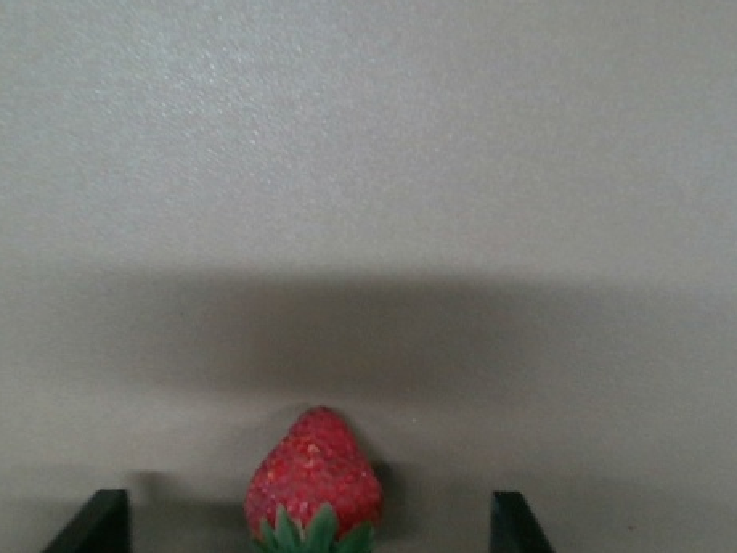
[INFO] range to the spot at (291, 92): 0.149 metres
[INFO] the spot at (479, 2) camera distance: 0.150 metres
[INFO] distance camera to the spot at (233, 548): 0.160 metres
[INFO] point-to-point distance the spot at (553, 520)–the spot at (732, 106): 0.115 metres
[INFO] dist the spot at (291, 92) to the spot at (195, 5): 0.030 metres
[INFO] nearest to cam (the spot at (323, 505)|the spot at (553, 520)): the spot at (323, 505)
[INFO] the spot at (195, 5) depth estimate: 0.145 metres
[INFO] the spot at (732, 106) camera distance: 0.157 metres
